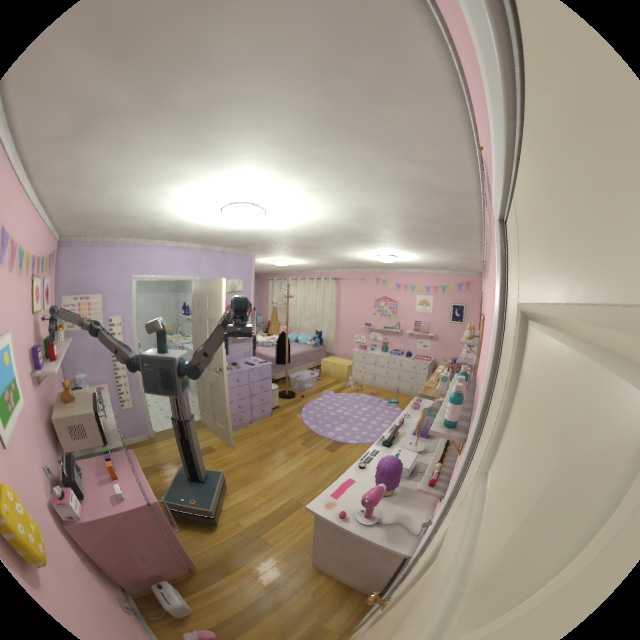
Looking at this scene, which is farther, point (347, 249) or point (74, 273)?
point (347, 249)

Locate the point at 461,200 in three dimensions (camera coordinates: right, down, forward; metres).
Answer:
(0.816, -0.689, 1.106)

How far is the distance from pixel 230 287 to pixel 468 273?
13.520 ft

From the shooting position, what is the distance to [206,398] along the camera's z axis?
2.751 meters

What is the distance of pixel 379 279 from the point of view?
5.059m

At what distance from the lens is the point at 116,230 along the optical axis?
163.2 cm

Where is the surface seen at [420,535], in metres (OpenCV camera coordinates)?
(0.489, 1.048, 0.766)

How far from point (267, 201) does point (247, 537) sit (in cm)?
249.8

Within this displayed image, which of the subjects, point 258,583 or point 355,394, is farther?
point 355,394

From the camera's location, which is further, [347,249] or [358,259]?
[358,259]

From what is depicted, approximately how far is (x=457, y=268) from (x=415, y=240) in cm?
214.5

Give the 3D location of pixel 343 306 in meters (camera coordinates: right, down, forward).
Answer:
(0.556, -0.320, 5.684)

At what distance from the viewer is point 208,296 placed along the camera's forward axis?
8.178 feet

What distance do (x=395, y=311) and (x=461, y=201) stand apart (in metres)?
3.808

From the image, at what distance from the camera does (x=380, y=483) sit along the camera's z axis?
1075mm

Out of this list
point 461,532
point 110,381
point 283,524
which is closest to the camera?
point 461,532

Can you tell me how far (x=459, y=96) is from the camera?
38.2 centimetres

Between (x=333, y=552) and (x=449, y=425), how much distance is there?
112.6 cm

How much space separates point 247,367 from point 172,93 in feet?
9.865

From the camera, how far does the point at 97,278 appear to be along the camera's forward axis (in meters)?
1.750

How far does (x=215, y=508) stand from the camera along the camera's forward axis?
4.519 ft

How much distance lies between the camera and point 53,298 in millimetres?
1311

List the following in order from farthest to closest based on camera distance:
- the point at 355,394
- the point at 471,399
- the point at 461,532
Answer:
the point at 355,394 → the point at 471,399 → the point at 461,532
